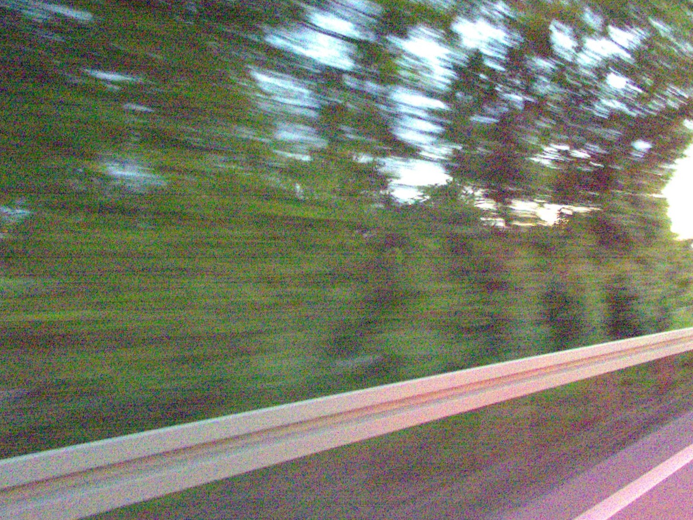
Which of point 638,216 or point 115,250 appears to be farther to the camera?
point 638,216

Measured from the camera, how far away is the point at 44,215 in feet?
13.3

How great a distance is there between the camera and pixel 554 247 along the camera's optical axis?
980 cm

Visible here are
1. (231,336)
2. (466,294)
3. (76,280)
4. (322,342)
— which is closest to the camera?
(76,280)

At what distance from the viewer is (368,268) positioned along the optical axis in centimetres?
728

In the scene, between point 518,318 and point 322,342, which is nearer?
point 322,342

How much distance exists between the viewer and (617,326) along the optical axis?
41.0 ft

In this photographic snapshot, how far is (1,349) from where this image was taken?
4200mm

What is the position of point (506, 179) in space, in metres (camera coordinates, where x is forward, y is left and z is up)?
(8.38, -2.53, 1.22)

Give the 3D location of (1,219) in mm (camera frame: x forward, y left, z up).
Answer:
(3950, 2577, 292)

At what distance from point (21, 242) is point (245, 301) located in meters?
1.94

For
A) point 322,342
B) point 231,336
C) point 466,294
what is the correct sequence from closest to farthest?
point 231,336 < point 322,342 < point 466,294

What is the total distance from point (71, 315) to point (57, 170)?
140cm

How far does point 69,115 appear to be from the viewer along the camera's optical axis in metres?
4.15

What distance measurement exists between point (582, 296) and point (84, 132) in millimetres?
8393

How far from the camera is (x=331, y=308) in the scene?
6.29 meters

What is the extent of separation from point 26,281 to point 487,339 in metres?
6.38

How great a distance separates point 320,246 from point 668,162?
10913 millimetres

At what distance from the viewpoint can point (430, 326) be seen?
7.52m

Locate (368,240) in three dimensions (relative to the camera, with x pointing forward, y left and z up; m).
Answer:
(7.55, -0.33, 0.27)

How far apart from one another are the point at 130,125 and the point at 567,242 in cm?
821

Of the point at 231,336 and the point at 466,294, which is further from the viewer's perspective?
the point at 466,294

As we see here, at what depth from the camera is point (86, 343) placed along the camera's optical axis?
4322 millimetres
